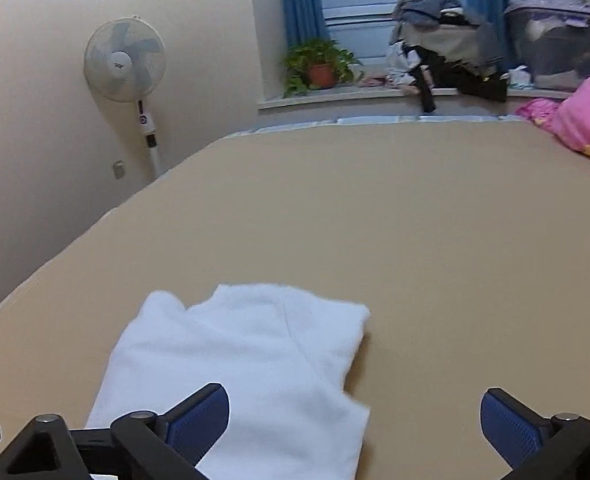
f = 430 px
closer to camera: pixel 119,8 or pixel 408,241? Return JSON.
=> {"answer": "pixel 408,241"}
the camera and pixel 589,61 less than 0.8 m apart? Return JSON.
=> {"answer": false}
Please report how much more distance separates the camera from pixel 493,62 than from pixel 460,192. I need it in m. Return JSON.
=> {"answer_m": 1.36}
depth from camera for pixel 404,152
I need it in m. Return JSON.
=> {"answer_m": 1.16}
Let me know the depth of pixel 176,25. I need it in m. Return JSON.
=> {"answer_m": 2.20}
